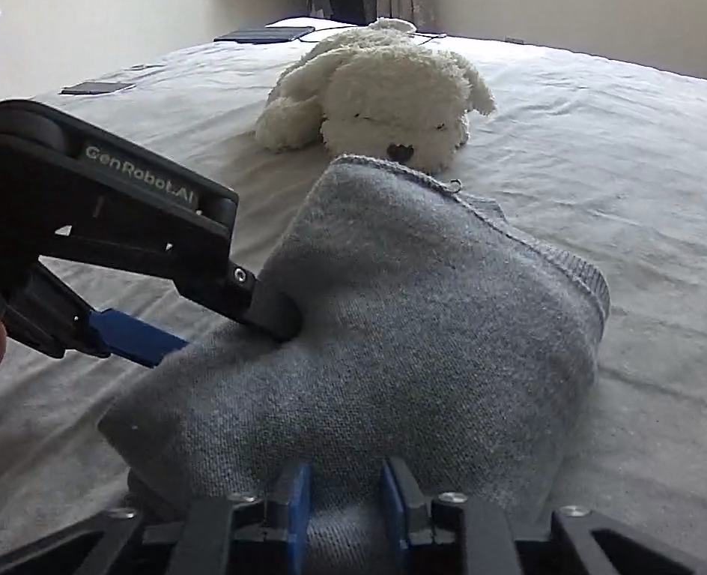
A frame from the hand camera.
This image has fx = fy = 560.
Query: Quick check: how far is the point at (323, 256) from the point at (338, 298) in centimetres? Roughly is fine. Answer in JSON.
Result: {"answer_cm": 2}
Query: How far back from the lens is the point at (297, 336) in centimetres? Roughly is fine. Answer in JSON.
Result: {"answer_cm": 20}
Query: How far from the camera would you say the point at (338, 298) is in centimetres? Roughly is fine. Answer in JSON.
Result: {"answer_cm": 21}
